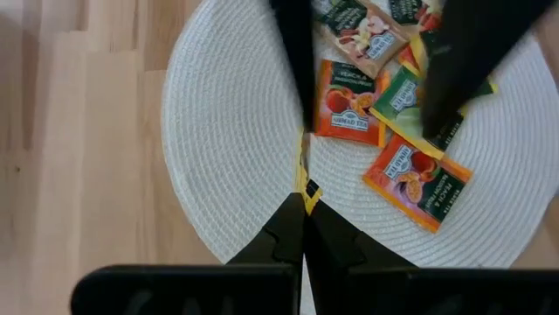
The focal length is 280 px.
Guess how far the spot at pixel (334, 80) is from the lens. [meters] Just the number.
0.260
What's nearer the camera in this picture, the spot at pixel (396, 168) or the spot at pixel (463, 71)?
spot at pixel (463, 71)
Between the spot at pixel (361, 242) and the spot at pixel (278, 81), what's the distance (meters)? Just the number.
0.216
